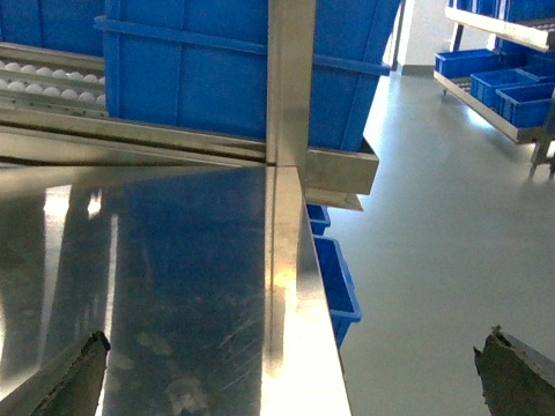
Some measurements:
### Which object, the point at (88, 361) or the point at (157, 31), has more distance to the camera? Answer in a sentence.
Comparing the point at (157, 31) and the point at (88, 361), the more distant object is the point at (157, 31).

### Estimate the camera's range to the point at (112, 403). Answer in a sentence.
Seen from the camera, the point at (112, 403) lies at a depth of 322 millimeters.

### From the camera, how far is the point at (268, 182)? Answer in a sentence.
The distance between the lens and the point at (268, 182) is 703 millimeters.

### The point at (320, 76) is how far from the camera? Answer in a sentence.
From the lens, the point at (320, 76) is about 776 millimeters away.

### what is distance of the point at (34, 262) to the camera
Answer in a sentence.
The point at (34, 262) has a depth from the camera of 480 millimeters.

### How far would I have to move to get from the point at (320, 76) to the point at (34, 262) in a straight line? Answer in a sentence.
The estimated distance from the point at (34, 262) to the point at (320, 76) is 521 millimeters.

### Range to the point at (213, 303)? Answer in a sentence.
The camera's distance to the point at (213, 303) comes out to 434 millimeters.

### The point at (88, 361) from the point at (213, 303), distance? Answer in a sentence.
Between the point at (88, 361) and the point at (213, 303), the distance is 351 millimeters.

